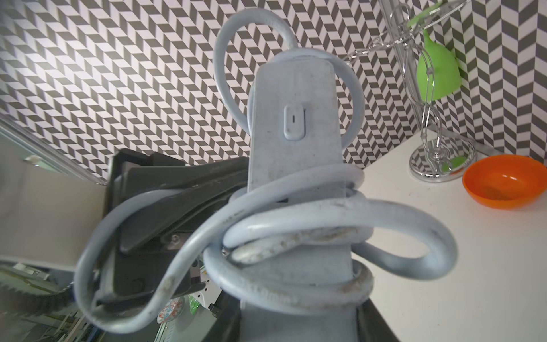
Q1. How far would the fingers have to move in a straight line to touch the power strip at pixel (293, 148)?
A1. approx 2.5 inches

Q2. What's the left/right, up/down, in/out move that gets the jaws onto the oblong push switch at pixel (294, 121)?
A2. 0.0 inches right, 2.8 inches up and 0.9 inches forward in the gripper frame.

